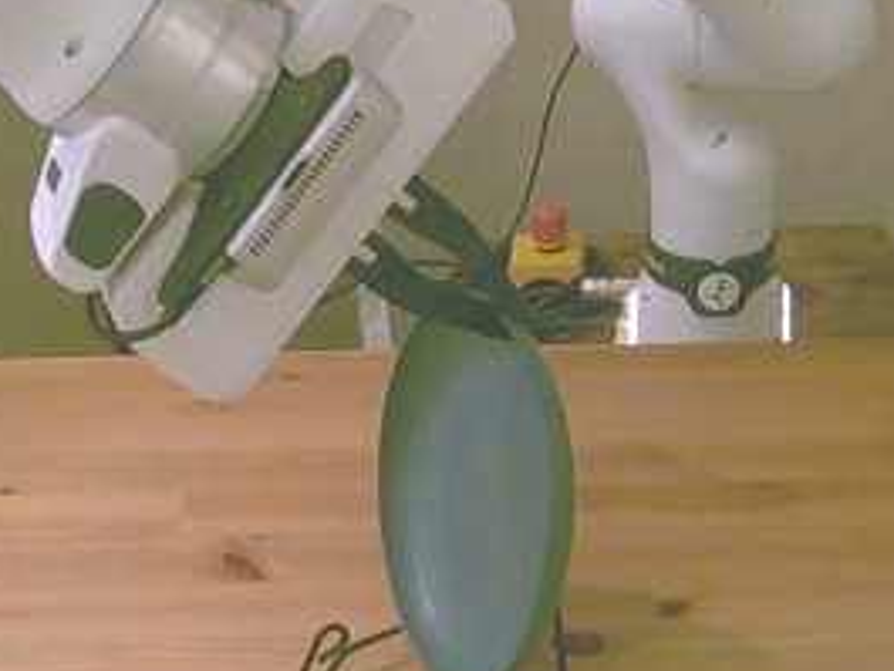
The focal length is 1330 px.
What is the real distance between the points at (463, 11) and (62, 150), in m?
0.16
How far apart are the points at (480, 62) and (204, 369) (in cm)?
16.5
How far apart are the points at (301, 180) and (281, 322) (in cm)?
6.0
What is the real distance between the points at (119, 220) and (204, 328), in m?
0.06
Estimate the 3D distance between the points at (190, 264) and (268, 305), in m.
0.04
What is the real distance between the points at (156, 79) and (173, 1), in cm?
2.6
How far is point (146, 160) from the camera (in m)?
0.47
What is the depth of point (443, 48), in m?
0.51
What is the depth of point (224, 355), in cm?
53.8
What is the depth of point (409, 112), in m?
0.52
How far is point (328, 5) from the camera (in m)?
0.49
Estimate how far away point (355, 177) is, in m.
0.52
